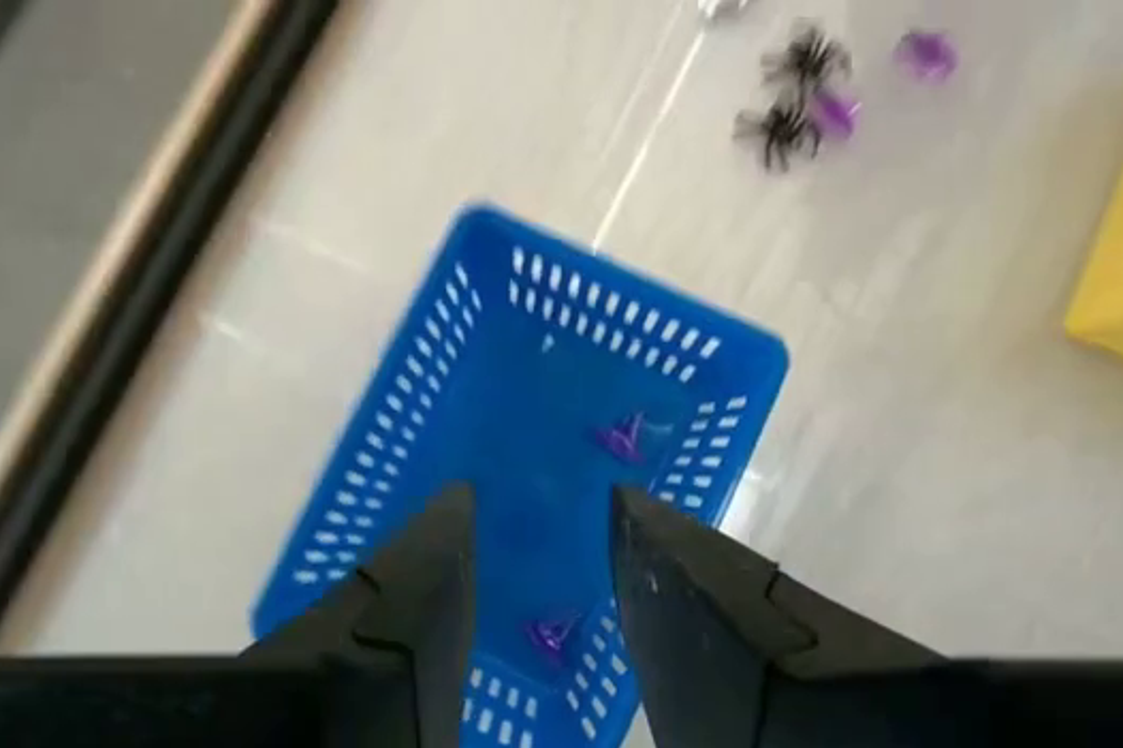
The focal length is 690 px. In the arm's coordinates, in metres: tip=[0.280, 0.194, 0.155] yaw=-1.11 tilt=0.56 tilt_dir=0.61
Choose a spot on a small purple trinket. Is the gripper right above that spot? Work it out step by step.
Small purple trinket: at (925, 52)
Spot straight below the gripper: (548, 528)
Gap right in the picture ≈ 0.158 m
Gap up in the picture ≈ 0.191 m
Picture right, in the arm's axes = (cos(yaw), sin(yaw)) = (cos(-1.11), sin(-1.11)) = (0.445, -0.896)
Picture up, in the arm's axes = (-sin(yaw), cos(yaw)) = (0.896, 0.445)
Move = gap right × picture right + gap up × picture up = 0.158 × (0.445, -0.896) + 0.191 × (0.896, 0.445) = (0.241, -0.057) m
Goal = tip + move = (0.280, 0.194) + (0.241, -0.057) = (0.521, 0.137) m
Distance to move = √(0.241² + (-0.057)²) = 0.248 m
Lined up (within 0.02 m)? 0.248 ≥ 0.02, so no
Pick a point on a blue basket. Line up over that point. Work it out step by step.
Blue basket: at (549, 349)
Spot straight below the gripper: (548, 528)
Gap right in the picture ≈ 0.002 m
Gap up in the picture ≈ 0.068 m
Picture right, in the arm's axes = (cos(yaw), sin(yaw)) = (cos(-1.11), sin(-1.11)) = (0.445, -0.896)
Picture up, in the arm's axes = (-sin(yaw), cos(yaw)) = (0.896, 0.445)
Move = gap right × picture right + gap up × picture up = 0.002 × (0.445, -0.896) + 0.068 × (0.896, 0.445) = (0.062, 0.028) m
Goal = tip + move = (0.280, 0.194) + (0.062, 0.028) = (0.342, 0.222) m
Distance to move = √(0.062² + 0.028²) = 0.068 m
Lined up to begin with (within 0.02 m)? 0.068 ≥ 0.02, so no
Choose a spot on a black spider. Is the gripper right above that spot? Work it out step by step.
Black spider: at (782, 127)
Spot straight below the gripper: (548, 528)
Gap right in the picture ≈ 0.099 m
Gap up in the picture ≈ 0.159 m
Picture right, in the arm's axes = (cos(yaw), sin(yaw)) = (cos(-1.11), sin(-1.11)) = (0.445, -0.896)
Picture up, in the arm's axes = (-sin(yaw), cos(yaw)) = (0.896, 0.445)
Move = gap right × picture right + gap up × picture up = 0.099 × (0.445, -0.896) + 0.159 × (0.896, 0.445) = (0.187, -0.018) m
Goal = tip + move = (0.280, 0.194) + (0.187, -0.018) = (0.467, 0.176) m
Distance to move = √(0.187² + (-0.018)²) = 0.188 m
Lined up (within 0.02 m)? 0.188 ≥ 0.02, so no
